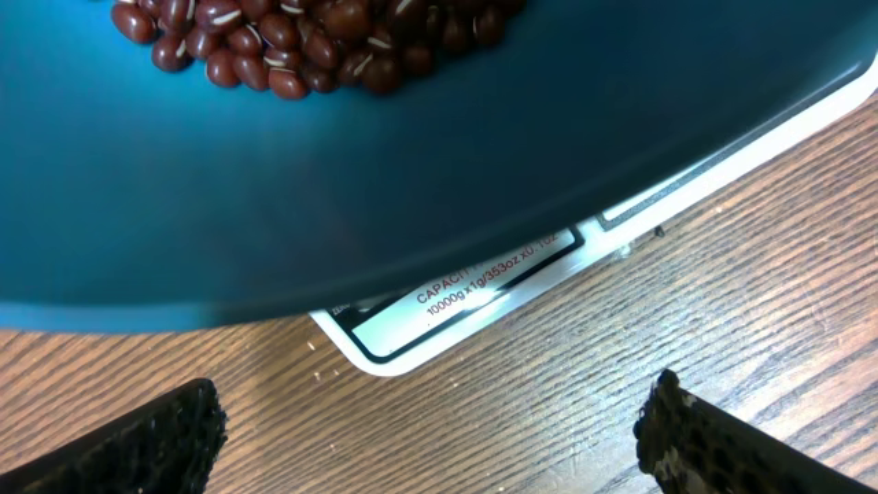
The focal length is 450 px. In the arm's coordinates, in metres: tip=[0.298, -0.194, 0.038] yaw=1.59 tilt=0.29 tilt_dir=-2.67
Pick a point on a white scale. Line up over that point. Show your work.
White scale: at (391, 330)
Going straight down, the gripper lands at: (451, 346)
Gap right in the image: about -0.017 m
Gap up in the image: about 0.004 m
Image right, in the arm's axes = (cos(yaw), sin(yaw)) = (cos(1.59), sin(1.59)) = (-0.019, 1.000)
Image up, in the arm's axes = (-sin(yaw), cos(yaw)) = (-1.000, -0.019)
Move = gap right * image right + gap up * image up = -0.017 * (-0.019, 1.000) + 0.004 * (-1.000, -0.019) = (-0.004, -0.017) m
Goal = tip + move = (0.298, -0.194) + (-0.004, -0.017) = (0.294, -0.211) m
Distance to move = sqrt((-0.004)^2 + (-0.017)^2) = 0.017 m
Lined up before moving (within 0.02 m)? 0.017 < 0.02, so yes
